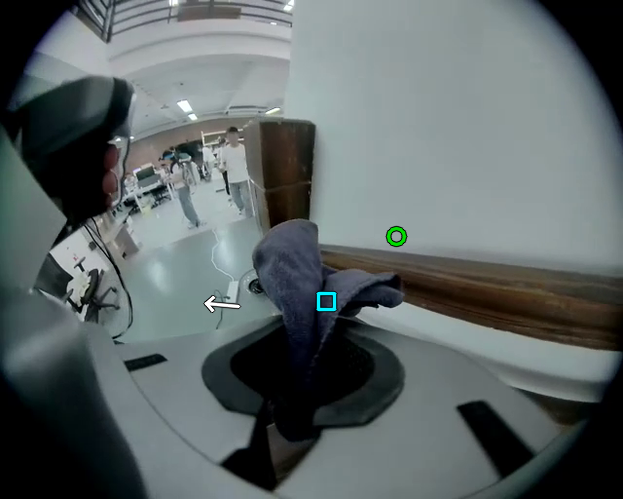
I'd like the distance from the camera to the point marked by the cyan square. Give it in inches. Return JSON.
{"result_in": 3.7}

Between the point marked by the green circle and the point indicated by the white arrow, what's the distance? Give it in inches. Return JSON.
{"result_in": 65.9}

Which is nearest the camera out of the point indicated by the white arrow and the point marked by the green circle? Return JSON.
{"result": "point marked by the green circle"}

